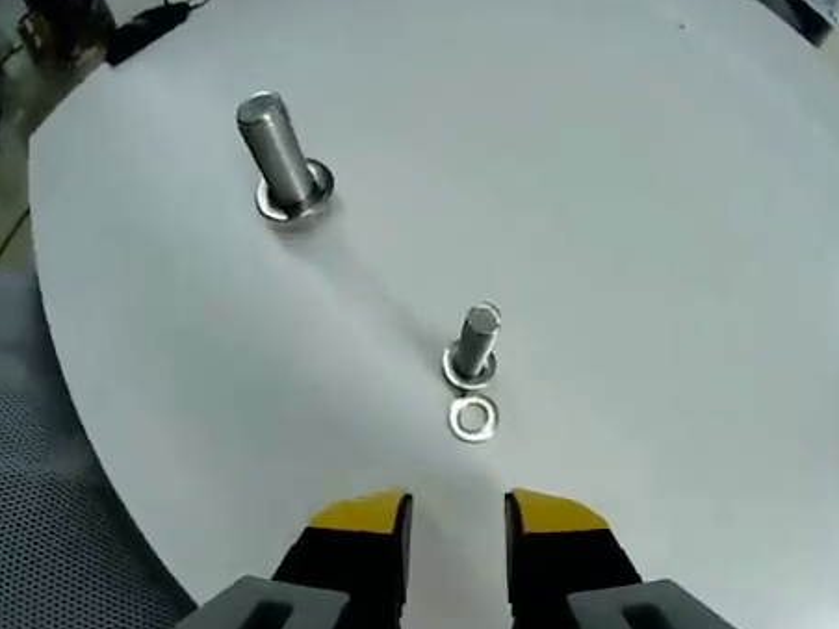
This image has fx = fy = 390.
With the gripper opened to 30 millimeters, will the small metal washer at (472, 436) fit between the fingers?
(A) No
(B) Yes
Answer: (B) Yes
